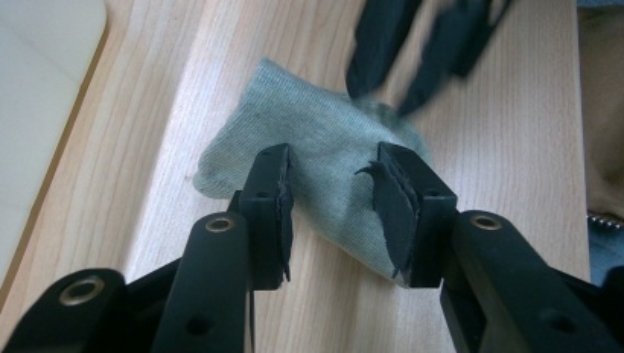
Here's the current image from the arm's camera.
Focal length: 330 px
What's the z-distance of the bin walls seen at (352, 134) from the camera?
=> Not visible
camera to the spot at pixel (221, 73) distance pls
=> 0.151 meters
